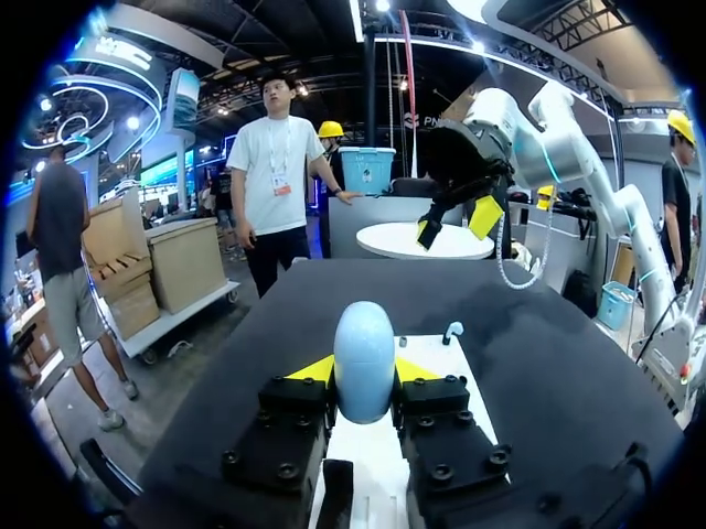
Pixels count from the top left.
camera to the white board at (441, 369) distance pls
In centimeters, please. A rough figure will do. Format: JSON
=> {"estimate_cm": 24}
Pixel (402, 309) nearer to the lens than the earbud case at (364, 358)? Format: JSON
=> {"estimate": false}
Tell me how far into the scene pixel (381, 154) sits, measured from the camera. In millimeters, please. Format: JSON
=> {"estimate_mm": 1358}
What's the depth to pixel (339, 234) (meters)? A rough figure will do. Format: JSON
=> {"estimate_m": 1.45}
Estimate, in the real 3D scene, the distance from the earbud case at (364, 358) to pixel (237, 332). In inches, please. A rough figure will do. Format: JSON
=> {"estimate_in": 13}
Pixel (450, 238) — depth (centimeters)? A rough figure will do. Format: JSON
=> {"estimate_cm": 101}
